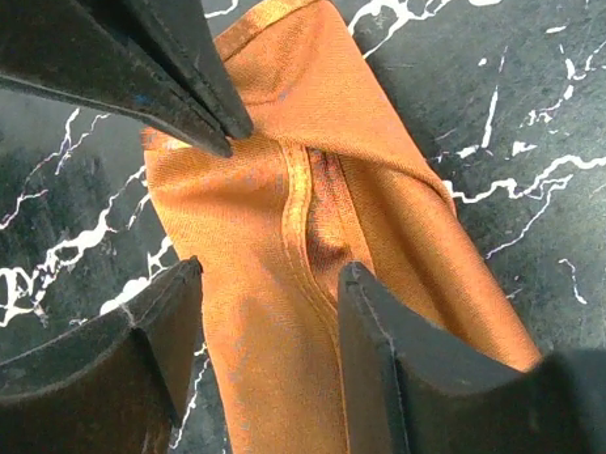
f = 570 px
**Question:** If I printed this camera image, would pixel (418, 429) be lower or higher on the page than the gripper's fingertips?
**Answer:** lower

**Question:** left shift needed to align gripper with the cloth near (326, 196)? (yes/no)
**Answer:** no

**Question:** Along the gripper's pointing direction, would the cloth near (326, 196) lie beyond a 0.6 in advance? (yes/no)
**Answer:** yes

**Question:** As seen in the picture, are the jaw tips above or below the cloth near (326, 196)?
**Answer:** below

